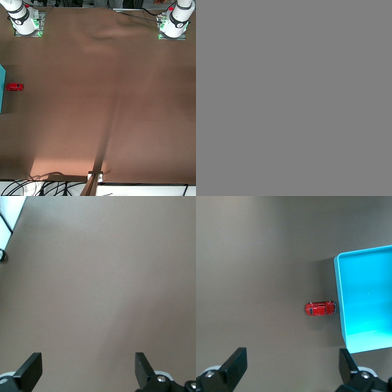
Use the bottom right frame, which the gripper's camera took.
(1) Quick check: width of the toy at 320,308?
Solution: 4.5 centimeters
(2) How long does the toy at 320,308 measure from end to end?
Solution: 10.9 centimeters
(3) What's the depth to the toy at 320,308?
Solution: 53.9 centimeters
(4) What's the camera depth reading for the box at 340,298?
Solution: 50.1 centimeters
(5) If I drew a straight line from the box at 340,298 to the toy at 320,308, how long would it be?
Solution: 7.9 centimeters
